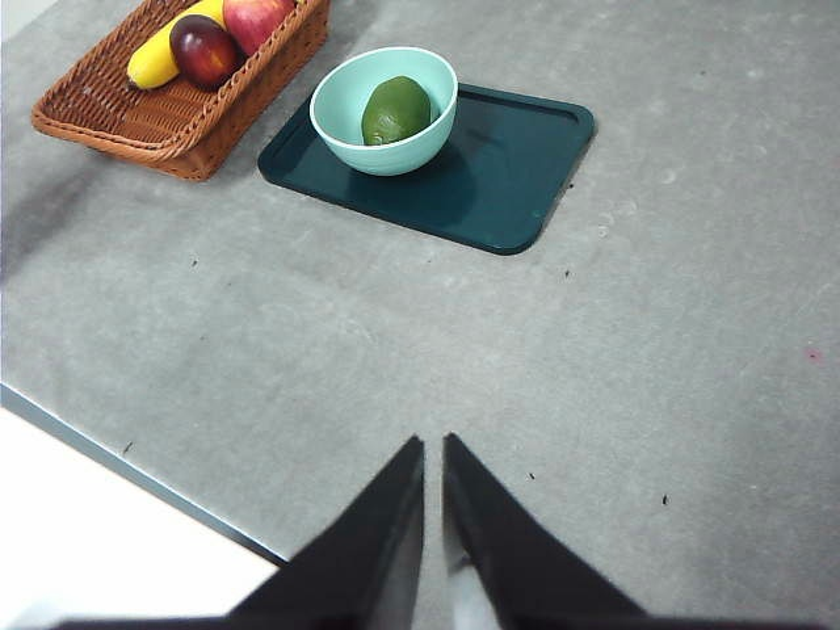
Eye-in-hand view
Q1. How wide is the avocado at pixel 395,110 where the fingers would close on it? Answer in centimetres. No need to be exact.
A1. 5 centimetres

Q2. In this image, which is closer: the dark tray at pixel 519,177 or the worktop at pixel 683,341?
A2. the worktop

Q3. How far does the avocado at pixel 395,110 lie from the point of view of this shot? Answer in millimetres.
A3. 454 millimetres

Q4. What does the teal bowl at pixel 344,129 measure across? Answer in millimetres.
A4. 113 millimetres

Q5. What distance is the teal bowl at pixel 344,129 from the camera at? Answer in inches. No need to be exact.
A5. 19 inches

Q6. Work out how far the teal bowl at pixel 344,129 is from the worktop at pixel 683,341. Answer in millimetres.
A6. 307 millimetres

